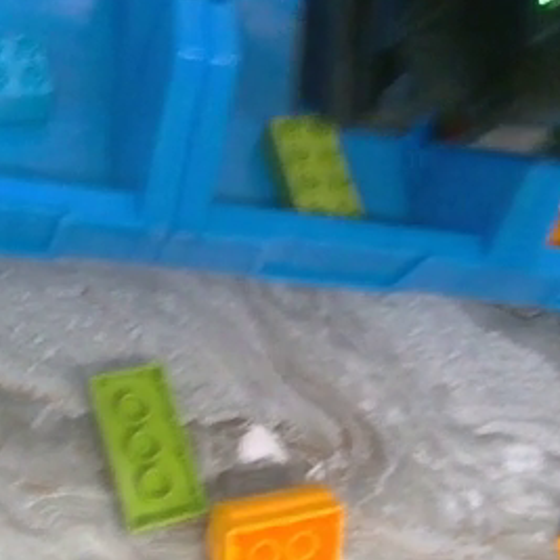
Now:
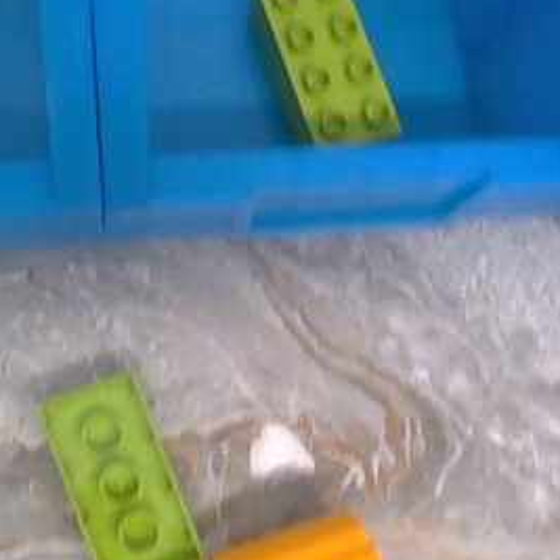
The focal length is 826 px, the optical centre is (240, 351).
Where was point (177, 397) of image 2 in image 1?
[187, 395]
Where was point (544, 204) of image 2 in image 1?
[462, 284]
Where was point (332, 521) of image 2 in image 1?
[306, 489]
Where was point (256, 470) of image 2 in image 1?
[244, 457]
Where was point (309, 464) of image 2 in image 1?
[283, 457]
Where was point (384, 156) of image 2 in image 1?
[363, 228]
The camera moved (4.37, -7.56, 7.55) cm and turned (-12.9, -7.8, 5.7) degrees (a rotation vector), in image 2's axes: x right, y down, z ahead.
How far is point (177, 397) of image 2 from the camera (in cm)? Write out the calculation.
In image 1: (187, 395)
Lens distortion: small
With the camera's turn undone = (187, 395) rotated by (12.9, 7.8, -5.7) degrees = (295, 207)
Parallax in y = 207 - 397 = -190 px
Pixels from centre = 207 - 351 = -144 px
Depth = (focal length · move down - pixels from centre · move ahead) / parallax = (826 · (-7.56) - (-144) · 7.55) / (-190) = (-6244.56 - (-1087.2)) / (-190) = -5157.36 / (-190) = 27.1 cm
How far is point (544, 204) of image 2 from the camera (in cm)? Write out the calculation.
In image 1: (462, 284)
Lens distortion: small
With the camera's turn undone = (462, 284) rotated by (12.9, 7.8, -5.7) degrees = (584, 51)
Parallax in y = 51 - 204 = -153 px
Pixels from centre = 51 - 351 = -300 px
Depth = (focal length · move down - pixels from centre · move ahead) / parallax = (826 · (-7.56) - (-300) · 7.55) / (-153) = (-6244.56 - (-2265)) / (-153) = -3979.56 / (-153) = 26.0 cm
